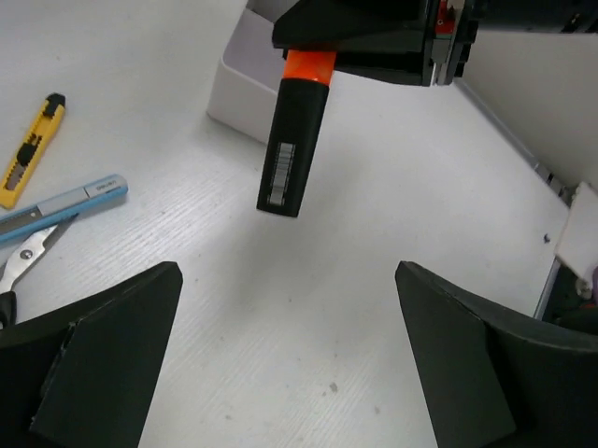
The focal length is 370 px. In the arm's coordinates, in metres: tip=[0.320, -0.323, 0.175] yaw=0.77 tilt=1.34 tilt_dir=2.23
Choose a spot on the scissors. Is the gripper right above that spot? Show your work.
Scissors: at (28, 254)
Spot straight below the gripper: (212, 330)
Error right in the image ≈ -0.134 m
Error up in the image ≈ 0.044 m
Image right, in the arm's axes = (cos(yaw), sin(yaw)) = (cos(0.77), sin(0.77)) = (0.718, 0.696)
Image up, in the arm's axes = (-sin(yaw), cos(yaw)) = (-0.696, 0.718)
Move = error right · image right + error up · image up = -0.134 · (0.718, 0.696) + 0.044 · (-0.696, 0.718) = (-0.127, -0.062) m
Target = tip + move = (0.320, -0.323) + (-0.127, -0.062) = (0.193, -0.385) m
Length of the move = √((-0.127)² + (-0.062)²) = 0.141 m
Lined up (within 0.02 m)? 0.141 ≥ 0.02, so no
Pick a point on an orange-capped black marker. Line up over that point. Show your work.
Orange-capped black marker: at (304, 89)
Spot straight below the gripper: (212, 330)
Error right in the image ≈ 0.006 m
Error up in the image ≈ 0.097 m
Image right, in the arm's axes = (cos(yaw), sin(yaw)) = (cos(0.77), sin(0.77)) = (0.718, 0.696)
Image up, in the arm's axes = (-sin(yaw), cos(yaw)) = (-0.696, 0.718)
Move = error right · image right + error up · image up = 0.006 · (0.718, 0.696) + 0.097 · (-0.696, 0.718) = (-0.063, 0.074) m
Target = tip + move = (0.320, -0.323) + (-0.063, 0.074) = (0.257, -0.249) m
Length of the move = √((-0.063)² + 0.074²) = 0.097 m
Lined up to begin with (within 0.02 m)? 0.097 ≥ 0.02, so no
